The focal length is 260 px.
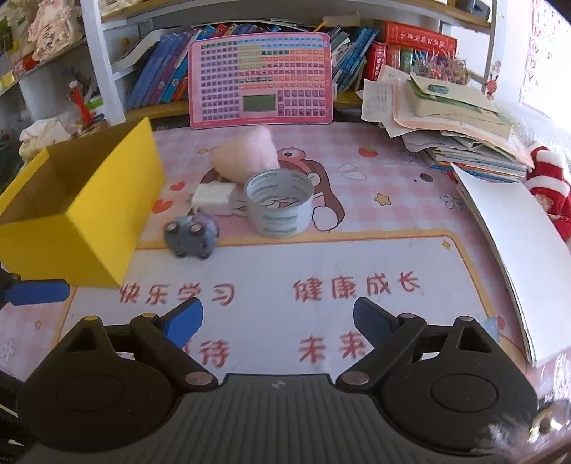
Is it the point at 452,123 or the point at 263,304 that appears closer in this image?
the point at 263,304

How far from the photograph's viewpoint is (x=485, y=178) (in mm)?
384

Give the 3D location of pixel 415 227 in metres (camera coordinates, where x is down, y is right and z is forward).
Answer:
(-0.013, 0.184, 0.318)

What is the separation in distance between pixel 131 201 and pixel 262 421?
0.32 metres

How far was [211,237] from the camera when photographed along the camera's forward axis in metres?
0.28

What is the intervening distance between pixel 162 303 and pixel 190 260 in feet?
0.20

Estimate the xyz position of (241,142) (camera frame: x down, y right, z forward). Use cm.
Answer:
(-12.6, -4.6, 33.7)

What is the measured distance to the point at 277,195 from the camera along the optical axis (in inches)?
14.34

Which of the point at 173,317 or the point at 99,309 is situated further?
the point at 99,309

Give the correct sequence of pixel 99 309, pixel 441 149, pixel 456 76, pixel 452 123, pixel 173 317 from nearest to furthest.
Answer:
pixel 173 317
pixel 99 309
pixel 452 123
pixel 441 149
pixel 456 76

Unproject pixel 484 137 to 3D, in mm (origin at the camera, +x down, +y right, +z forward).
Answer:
(-169, 355, 326)

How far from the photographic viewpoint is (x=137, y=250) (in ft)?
1.01

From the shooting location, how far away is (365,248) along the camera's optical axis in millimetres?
298

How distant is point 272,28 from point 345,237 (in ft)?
1.65

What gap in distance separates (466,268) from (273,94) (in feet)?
1.59

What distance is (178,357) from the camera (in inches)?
2.46

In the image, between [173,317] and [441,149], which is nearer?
[173,317]

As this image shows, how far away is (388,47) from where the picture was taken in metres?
0.50

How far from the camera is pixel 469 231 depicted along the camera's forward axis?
30.8cm

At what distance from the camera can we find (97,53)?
0.40 metres

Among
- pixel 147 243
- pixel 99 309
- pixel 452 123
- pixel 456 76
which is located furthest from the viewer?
pixel 456 76

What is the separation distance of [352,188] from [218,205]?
0.19 m

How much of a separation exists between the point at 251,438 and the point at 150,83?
2.478ft
